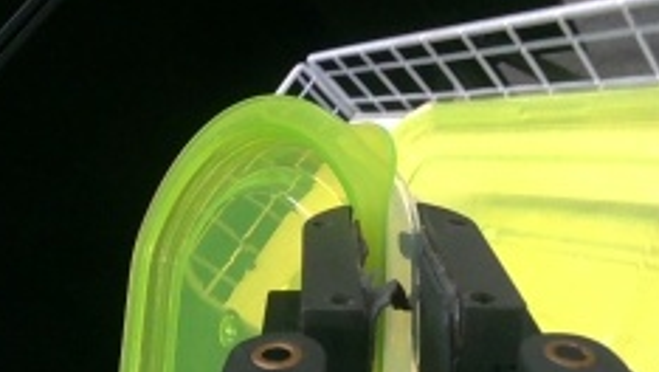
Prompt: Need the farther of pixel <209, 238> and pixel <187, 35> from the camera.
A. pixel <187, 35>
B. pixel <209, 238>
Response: A.

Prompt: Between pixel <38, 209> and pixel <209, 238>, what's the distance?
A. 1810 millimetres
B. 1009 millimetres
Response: B.

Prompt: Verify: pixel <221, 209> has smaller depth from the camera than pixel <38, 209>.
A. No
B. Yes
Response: B.

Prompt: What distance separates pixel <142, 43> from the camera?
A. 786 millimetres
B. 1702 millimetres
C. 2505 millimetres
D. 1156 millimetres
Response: D.

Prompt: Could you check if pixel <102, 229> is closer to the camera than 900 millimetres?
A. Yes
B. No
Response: B.

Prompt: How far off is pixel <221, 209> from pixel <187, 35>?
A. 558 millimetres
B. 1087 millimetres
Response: B.

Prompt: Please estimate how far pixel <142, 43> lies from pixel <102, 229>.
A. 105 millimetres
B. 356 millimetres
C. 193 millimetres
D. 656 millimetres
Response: B.

